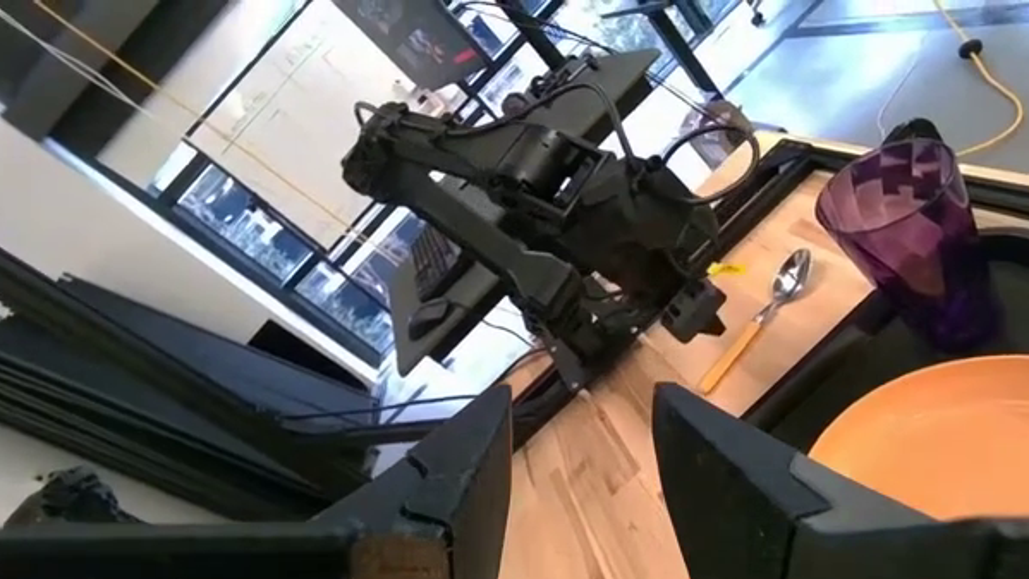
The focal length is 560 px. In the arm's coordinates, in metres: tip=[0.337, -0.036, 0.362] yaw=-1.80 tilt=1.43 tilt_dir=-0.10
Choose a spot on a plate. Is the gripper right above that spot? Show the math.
Plate: pixel (955, 449)
Spot straight below the gripper: below the image
Offset right in the image ≈ 0.071 m
Offset up in the image ≈ 0.202 m
Image right, in the arm's axes = (cos(yaw), sin(yaw)) = (cos(-1.80), sin(-1.80)) = (-0.227, -0.974)
Image up, in the arm's axes = (-sin(yaw), cos(yaw)) = (0.974, -0.227)
Move = offset right × image right + offset up × image up = 0.071 × (-0.227, -0.974) + 0.202 × (0.974, -0.227) = (0.181, -0.115) m
New position = tip + move = (0.337, -0.036) + (0.181, -0.115) = (0.518, -0.151) m
Length of the move = √(0.181² + (-0.115)²) = 0.214 m
Lined up (within 0.02 m)? 0.214 ≥ 0.02, so no
